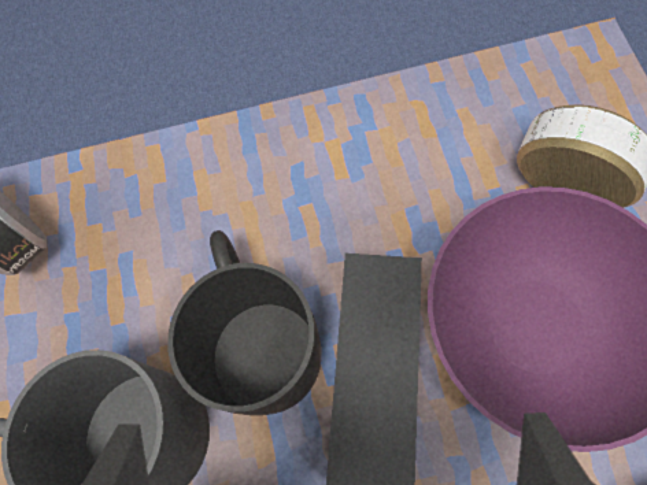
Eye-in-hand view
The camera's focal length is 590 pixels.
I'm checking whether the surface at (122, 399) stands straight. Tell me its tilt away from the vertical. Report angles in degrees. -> approx. 90°
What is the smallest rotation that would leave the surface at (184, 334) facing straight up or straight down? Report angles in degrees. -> approx. 90°
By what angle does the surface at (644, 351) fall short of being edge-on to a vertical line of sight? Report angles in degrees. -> approx. 36°
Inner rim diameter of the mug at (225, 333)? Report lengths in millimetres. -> approx. 77 mm
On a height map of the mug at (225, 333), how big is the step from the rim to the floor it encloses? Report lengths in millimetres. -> approx. 86 mm
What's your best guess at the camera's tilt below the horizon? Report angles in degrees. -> approx. 71°
